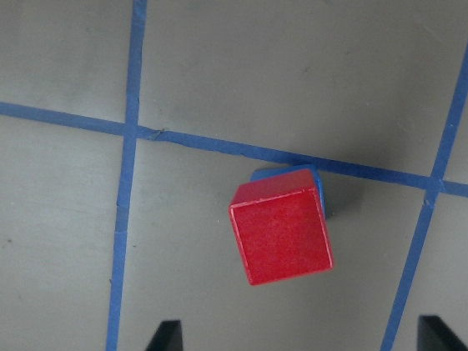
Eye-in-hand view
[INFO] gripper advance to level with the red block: 53 millimetres
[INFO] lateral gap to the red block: 7 millimetres to the left
